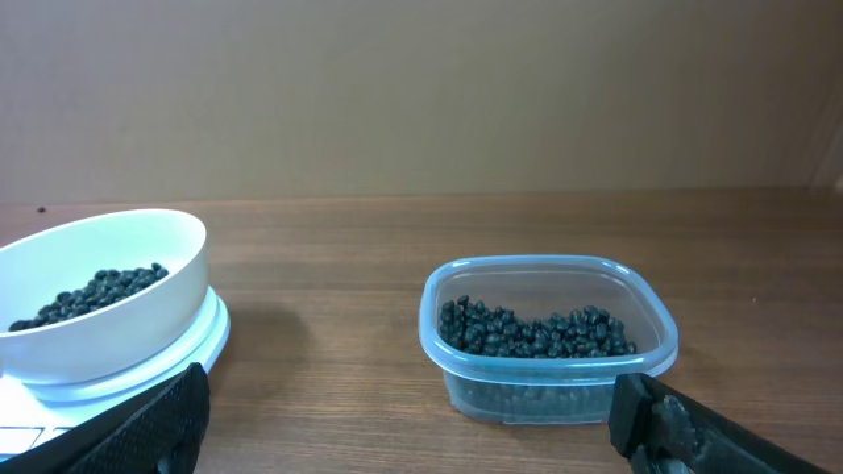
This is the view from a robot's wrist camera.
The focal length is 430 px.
To line the hand up with the scale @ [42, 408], how far left or right, and how far up or down? [cm]
The move is 25.8 centimeters to the left and 15.7 centimeters down.
How far should you strafe to line up with the bowl @ [71, 350]? [cm]
21.2 centimeters to the left, roughly.
what's the forward distance to the scale from the fingertips along the gripper's axis
[cm]
Approximately 14.1 centimeters.
How far is the bowl @ [71, 350] beyond where the jaws currently end, along the gripper axis? [cm]
About 13.3 centimeters along the axis.
